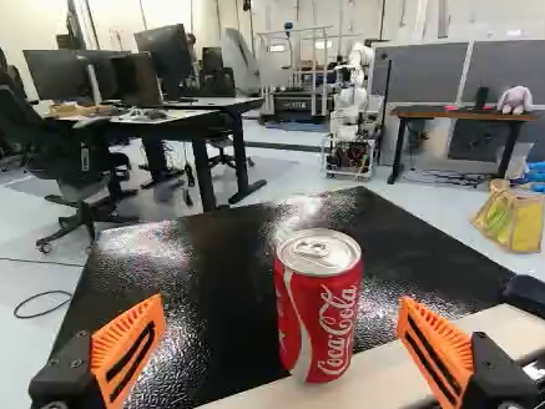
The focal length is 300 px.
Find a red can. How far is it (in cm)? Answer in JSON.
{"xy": [319, 261], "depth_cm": 18.2}
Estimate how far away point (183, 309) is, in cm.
31.4
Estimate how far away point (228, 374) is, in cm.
24.2
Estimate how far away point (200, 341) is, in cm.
27.5
